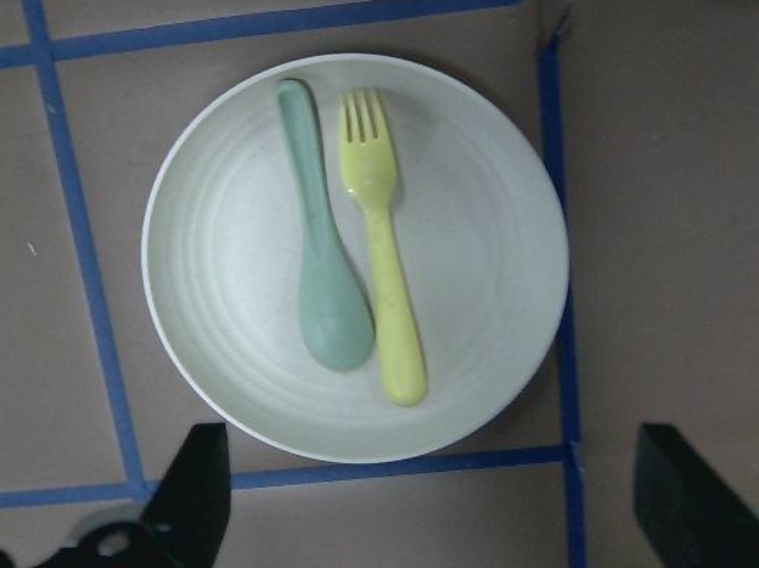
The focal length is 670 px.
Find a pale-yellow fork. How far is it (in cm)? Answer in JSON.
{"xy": [380, 264], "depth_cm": 33.0}
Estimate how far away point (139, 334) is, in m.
0.357
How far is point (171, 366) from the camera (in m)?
0.361
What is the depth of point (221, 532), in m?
0.128
